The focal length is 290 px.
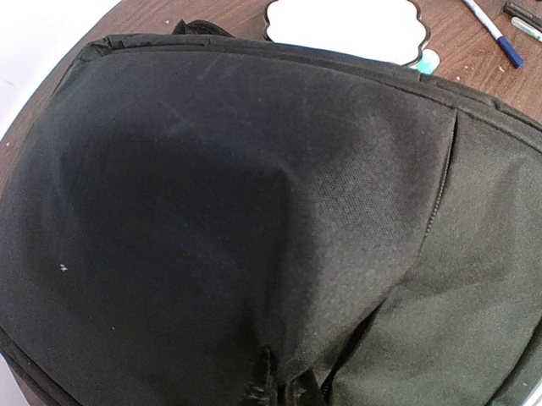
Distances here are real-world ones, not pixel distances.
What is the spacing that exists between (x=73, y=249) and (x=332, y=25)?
0.260m

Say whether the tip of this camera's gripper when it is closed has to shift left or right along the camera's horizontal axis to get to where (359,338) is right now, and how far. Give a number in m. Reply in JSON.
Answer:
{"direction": "right", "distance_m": 0.038}

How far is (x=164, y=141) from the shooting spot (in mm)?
146

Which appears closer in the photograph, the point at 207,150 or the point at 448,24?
the point at 207,150

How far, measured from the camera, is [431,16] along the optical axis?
0.231 m

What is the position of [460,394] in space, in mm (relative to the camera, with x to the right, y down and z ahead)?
(102, 102, 115)

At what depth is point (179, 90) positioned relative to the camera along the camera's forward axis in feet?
0.504

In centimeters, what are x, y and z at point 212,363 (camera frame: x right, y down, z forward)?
(-3.2, 7.5, 12.5)

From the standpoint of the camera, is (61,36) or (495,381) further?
(61,36)

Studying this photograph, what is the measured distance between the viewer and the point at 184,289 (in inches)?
5.29

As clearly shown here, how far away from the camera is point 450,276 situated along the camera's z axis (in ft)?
0.385

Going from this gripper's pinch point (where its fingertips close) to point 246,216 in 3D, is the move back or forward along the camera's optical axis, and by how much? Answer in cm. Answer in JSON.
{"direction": "forward", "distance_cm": 3.5}

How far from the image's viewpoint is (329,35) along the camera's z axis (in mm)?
195

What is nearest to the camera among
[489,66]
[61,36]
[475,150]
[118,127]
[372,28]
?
[475,150]

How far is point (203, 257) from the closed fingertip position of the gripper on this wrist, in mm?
63

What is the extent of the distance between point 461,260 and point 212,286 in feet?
0.394

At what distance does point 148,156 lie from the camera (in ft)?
0.488

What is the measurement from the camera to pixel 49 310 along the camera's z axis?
6.25 inches

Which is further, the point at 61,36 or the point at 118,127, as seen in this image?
the point at 61,36

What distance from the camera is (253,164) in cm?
12.7

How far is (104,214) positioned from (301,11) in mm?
221

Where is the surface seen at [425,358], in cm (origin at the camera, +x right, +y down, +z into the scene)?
(7.5, 7.4, 11.9)

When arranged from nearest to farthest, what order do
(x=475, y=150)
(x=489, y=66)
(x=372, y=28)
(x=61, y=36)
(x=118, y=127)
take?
(x=475, y=150), (x=118, y=127), (x=372, y=28), (x=489, y=66), (x=61, y=36)

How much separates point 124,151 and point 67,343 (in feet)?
0.466

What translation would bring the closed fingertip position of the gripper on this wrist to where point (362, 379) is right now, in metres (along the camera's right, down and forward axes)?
(0.041, 0.031, 0.029)

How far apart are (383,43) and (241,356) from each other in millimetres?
234

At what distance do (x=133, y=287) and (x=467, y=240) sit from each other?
175 millimetres
